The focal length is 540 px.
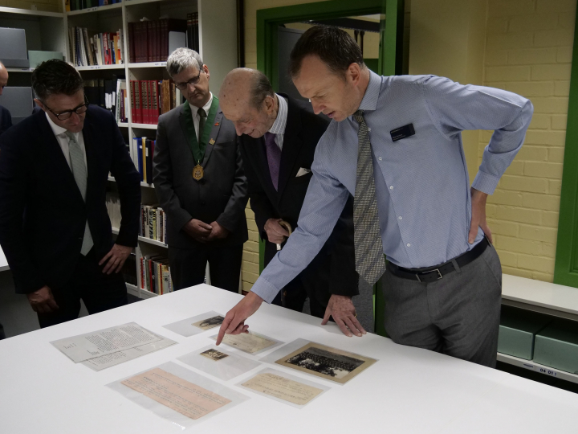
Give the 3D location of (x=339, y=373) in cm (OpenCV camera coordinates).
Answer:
(14, 42, 144)

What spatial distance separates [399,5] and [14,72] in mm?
4290

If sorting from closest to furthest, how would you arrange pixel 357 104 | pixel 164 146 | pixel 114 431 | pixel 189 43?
pixel 114 431 → pixel 357 104 → pixel 164 146 → pixel 189 43

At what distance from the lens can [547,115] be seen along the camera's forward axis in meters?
2.97

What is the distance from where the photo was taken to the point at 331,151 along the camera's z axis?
5.57 ft

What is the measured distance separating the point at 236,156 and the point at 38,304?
1.24 metres

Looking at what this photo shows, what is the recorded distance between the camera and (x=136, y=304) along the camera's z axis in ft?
6.61

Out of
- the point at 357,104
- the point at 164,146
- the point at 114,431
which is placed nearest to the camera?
the point at 114,431

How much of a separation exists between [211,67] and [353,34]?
2314mm

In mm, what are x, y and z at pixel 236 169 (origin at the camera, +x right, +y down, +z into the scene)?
(-289, -259, 2974)

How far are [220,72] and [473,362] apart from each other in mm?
2931

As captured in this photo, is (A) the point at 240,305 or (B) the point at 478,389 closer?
(B) the point at 478,389

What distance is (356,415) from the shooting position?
1.23 m

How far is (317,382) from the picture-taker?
1397 millimetres

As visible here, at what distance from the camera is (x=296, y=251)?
174cm

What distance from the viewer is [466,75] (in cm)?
302

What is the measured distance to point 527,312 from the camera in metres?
3.19

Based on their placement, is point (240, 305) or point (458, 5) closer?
point (240, 305)

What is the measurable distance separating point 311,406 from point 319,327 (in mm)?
510

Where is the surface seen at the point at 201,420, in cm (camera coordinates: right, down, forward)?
(-20, 46, 122)

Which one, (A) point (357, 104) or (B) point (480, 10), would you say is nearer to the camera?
(A) point (357, 104)

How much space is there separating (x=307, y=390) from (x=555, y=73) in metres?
2.42

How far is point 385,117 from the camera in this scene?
5.19 ft
